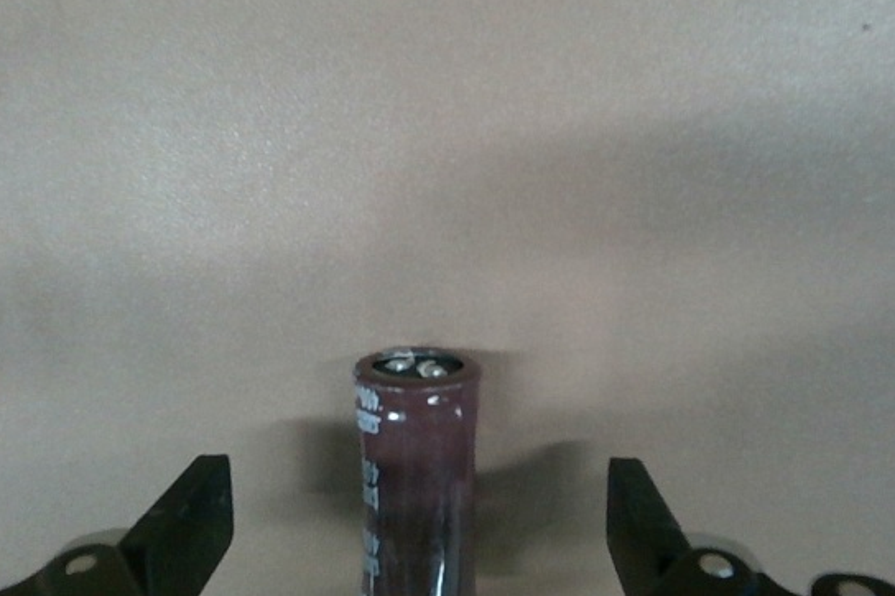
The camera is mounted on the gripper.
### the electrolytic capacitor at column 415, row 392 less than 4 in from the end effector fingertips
Yes

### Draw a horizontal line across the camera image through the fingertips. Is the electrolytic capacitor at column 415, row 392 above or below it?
Above

